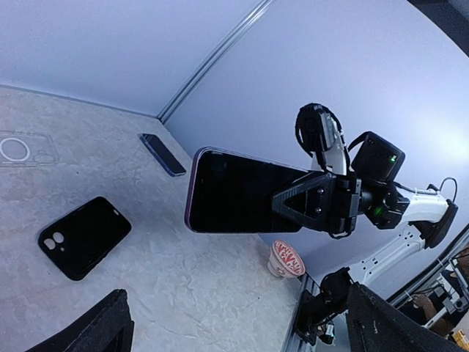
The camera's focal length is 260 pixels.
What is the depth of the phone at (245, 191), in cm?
23.3
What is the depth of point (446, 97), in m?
0.592
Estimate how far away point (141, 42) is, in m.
0.585
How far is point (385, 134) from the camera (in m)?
0.678
